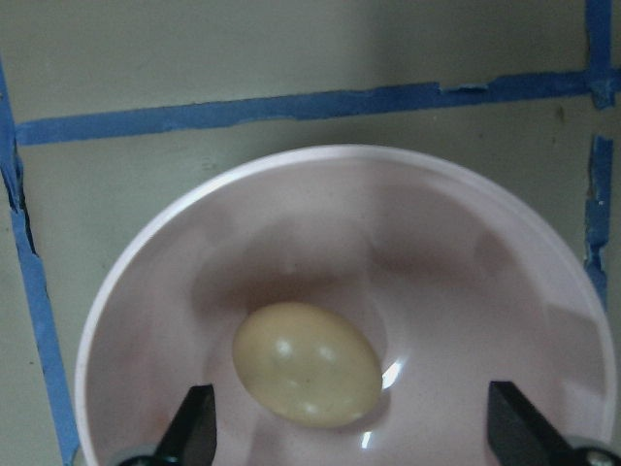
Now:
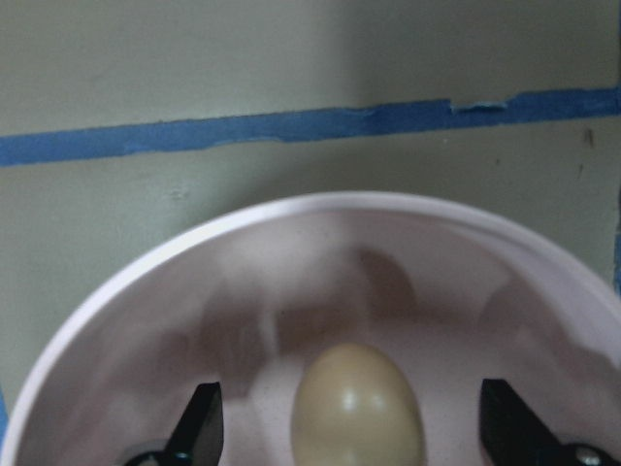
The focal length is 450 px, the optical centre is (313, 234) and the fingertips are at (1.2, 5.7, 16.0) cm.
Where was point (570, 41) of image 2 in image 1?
[543, 31]
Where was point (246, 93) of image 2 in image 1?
[266, 79]
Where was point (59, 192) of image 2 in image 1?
[108, 164]
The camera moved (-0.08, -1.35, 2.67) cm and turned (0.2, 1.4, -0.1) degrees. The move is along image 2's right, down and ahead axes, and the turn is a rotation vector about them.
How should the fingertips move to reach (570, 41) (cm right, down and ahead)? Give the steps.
In image 1: (543, 31)
Lens distortion: small
With the camera's turn undone = (543, 31) rotated by (-0.2, -1.4, 0.1) degrees = (529, 36)
Parallax in x = 529 - 570 = -41 px
Pixels from centre = 529 - 313 = 216 px
Depth = (focal length * move right - pixels from centre * move ahead) / parallax = (450 * (-0.08) - 216 * 2.67) / (-41) = (-36 - 576.72) / (-41) = -612.72 / (-41) = 14.9 cm
Right of the camera = (x - centre x) * depth / focal length = (570 - 313) * 14.9 / 450 = 8.5 cm
Down from the camera = (y - centre y) * depth / focal length = (41 - 234) * 14.9 / 450 = -6.4 cm
Offset = (right, down, depth) - fingertips = (8.5, -6.4, 14.9) - (1.2, 5.7, 16.0) = (7.3, -12.1, -1.1) cm
Between the fingers? no
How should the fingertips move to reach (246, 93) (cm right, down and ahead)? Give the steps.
In image 1: (266, 79)
Lens distortion: small
With the camera's turn undone = (266, 79) rotated by (-0.2, -1.4, 0.1) degrees = (255, 80)
Parallax in y = 80 - 93 = -13 px
Pixels from centre = 80 - 234 = -154 px
Depth = (focal length * move down - pixels from centre * move ahead) / parallax = (450 * (-1.35) - (-154) * 2.67) / (-13) = (-607.5 - (-411.18)) / (-13) = -196.32 / (-13) = 15.1 cm
Right of the camera = (x - centre x) * depth / focal length = (246 - 313) * 15.1 / 450 = -2.2 cm
Down from the camera = (y - centre y) * depth / focal length = (93 - 234) * 15.1 / 450 = -4.7 cm
Offset = (right, down, depth) - fingertips = (-2.2, -4.7, 15.1) - (1.2, 5.7, 16.0) = (-3.4, -10.4, -0.9) cm
Between the fingers? no
